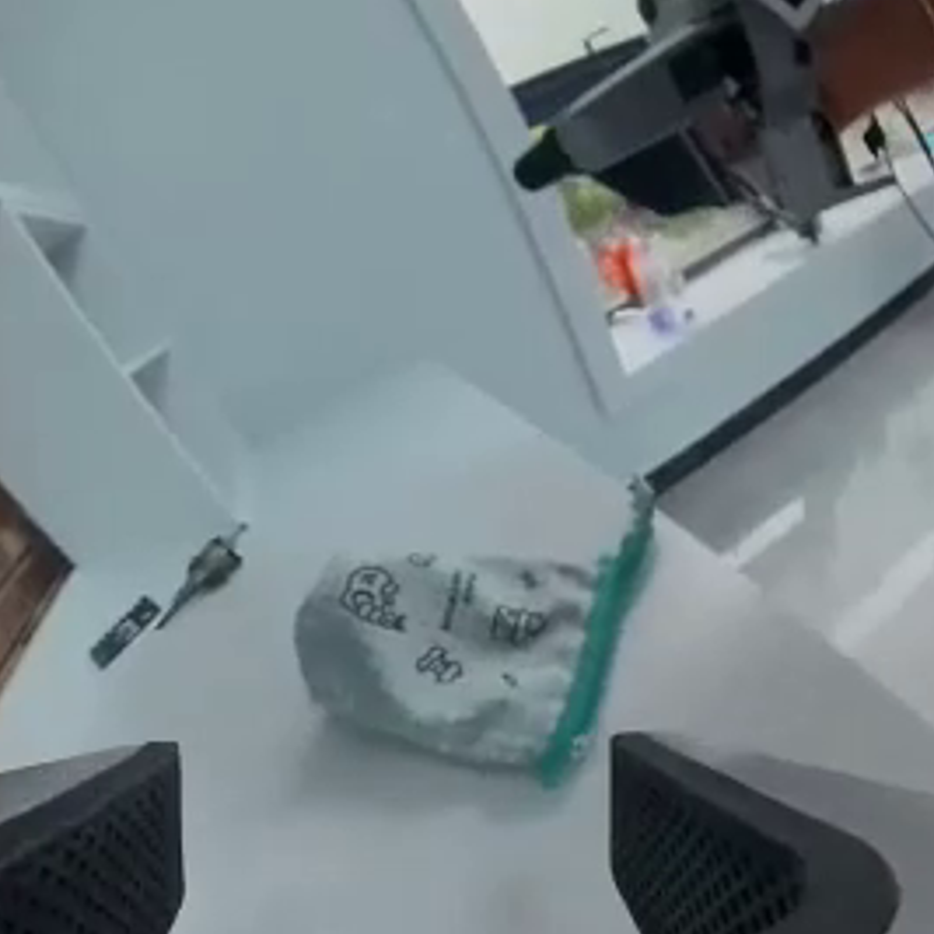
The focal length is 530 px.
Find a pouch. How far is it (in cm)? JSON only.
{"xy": [446, 645], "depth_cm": 29.3}
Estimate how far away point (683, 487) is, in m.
1.435
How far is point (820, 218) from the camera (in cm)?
136.2
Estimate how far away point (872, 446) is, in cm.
114.2
